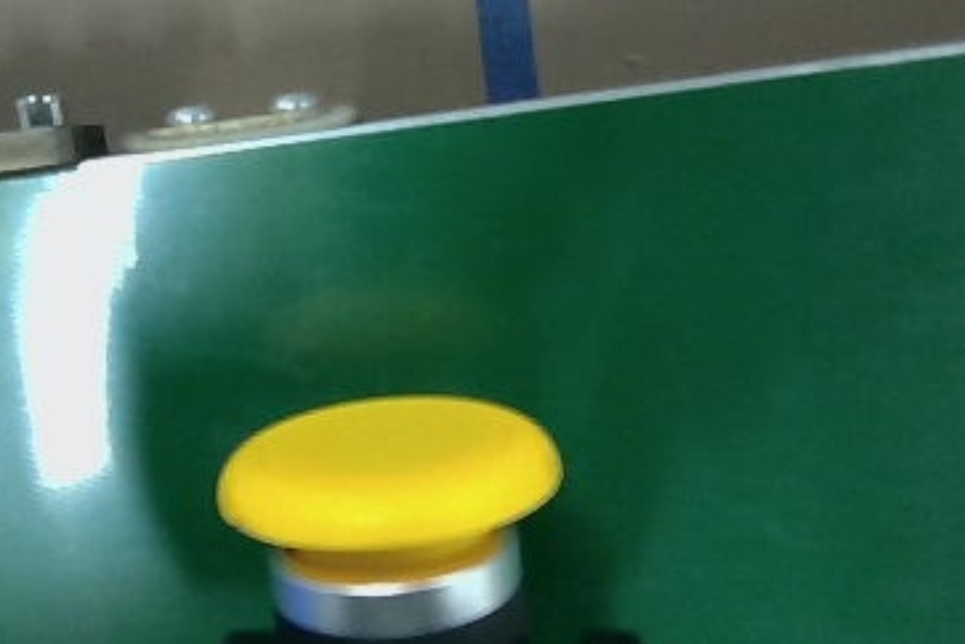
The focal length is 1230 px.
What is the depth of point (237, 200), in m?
0.172
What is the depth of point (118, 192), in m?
0.172
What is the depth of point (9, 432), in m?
0.177
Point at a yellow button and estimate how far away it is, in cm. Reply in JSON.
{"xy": [384, 475], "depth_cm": 13.8}
